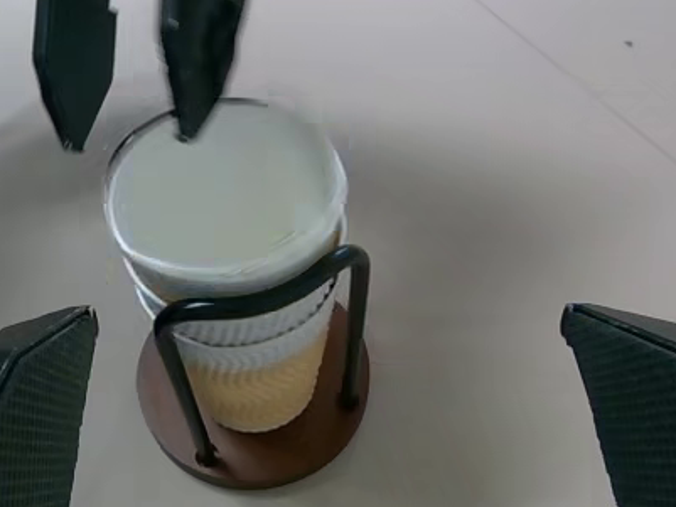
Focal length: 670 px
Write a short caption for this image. Stacked cups in a round-based holder
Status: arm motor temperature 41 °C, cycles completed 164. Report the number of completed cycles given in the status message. The arm has completed 164 cycles.
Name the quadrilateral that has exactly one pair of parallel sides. A trapezoid (trapezium in British English)
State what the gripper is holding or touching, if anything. The gripper doesn't clearly hold anything, though two dark fingertips are at or near the rim of the top cup.
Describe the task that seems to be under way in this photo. The gripper seems to be taking a cup from a stack or adding one to it.
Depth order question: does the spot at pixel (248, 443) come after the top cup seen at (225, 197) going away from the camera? Yes
